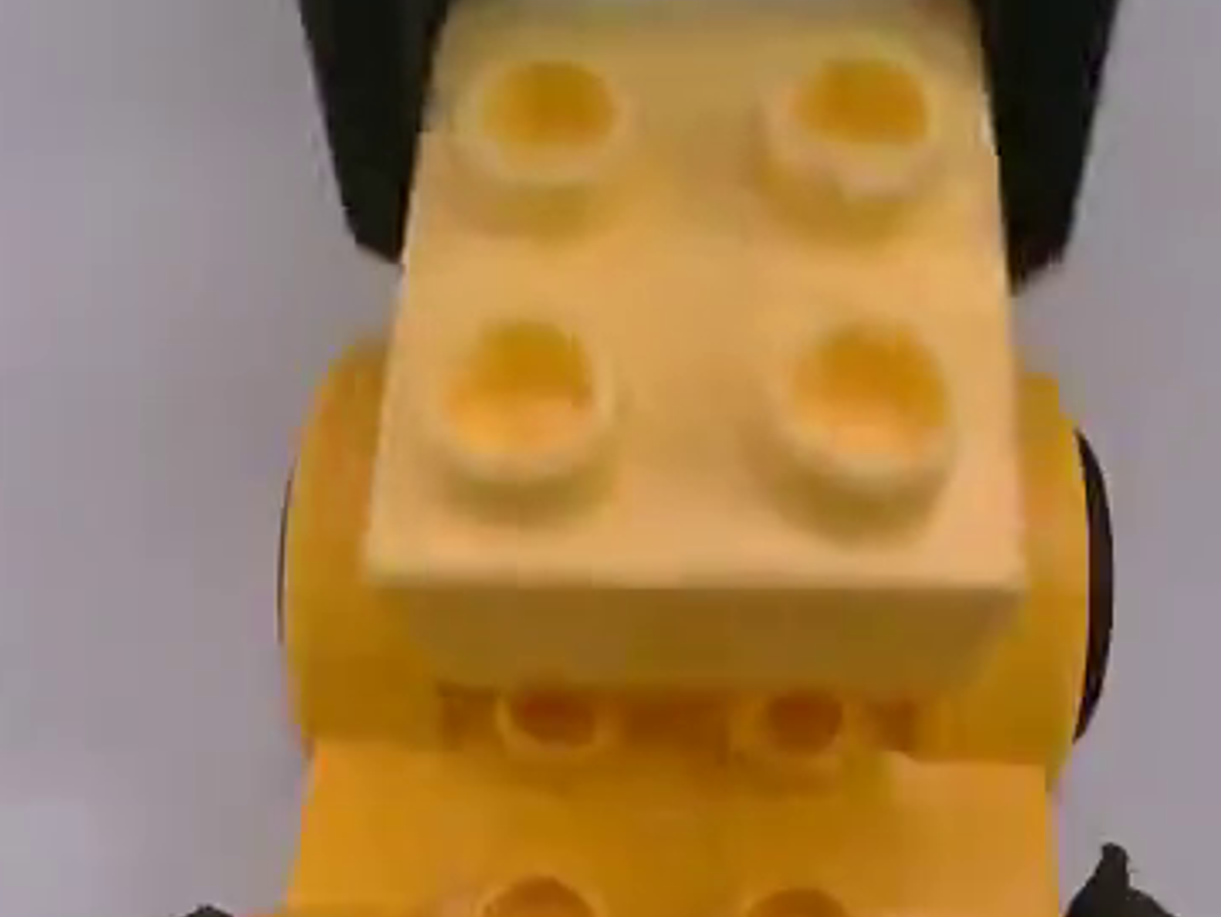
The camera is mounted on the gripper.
the pale yellow block at <698, 444> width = 1.2 in
sensor-to-pale yellow block at <698, 444> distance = 2.5 in
